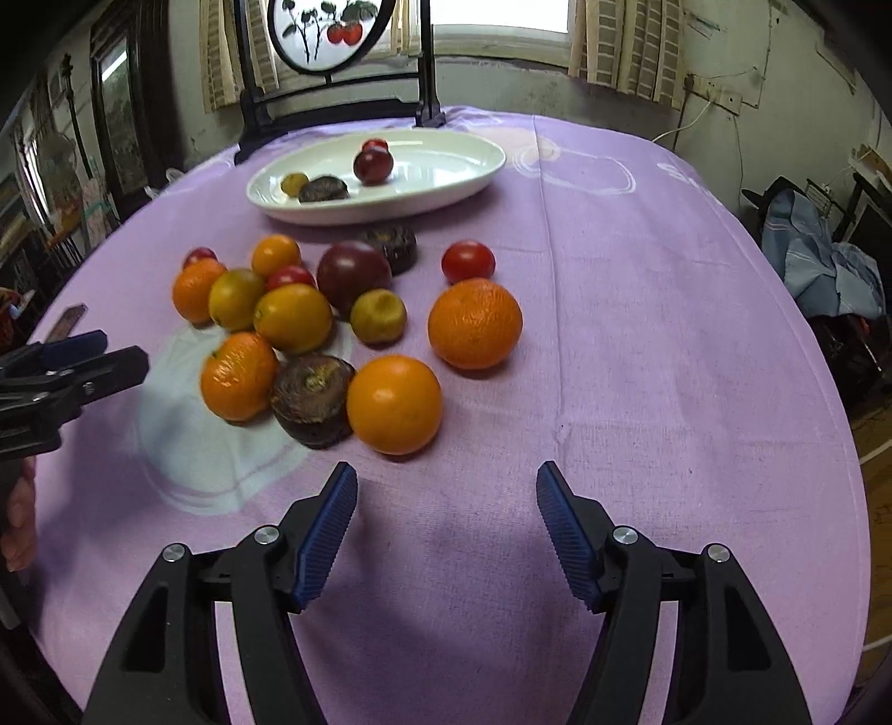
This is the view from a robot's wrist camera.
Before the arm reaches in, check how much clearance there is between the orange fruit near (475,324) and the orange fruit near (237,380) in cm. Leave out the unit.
7.1
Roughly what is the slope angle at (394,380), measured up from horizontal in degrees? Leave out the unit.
7
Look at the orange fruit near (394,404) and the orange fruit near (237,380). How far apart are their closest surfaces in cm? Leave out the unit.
4.4
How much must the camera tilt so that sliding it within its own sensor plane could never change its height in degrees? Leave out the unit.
39
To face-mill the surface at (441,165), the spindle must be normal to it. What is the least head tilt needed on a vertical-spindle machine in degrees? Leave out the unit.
4
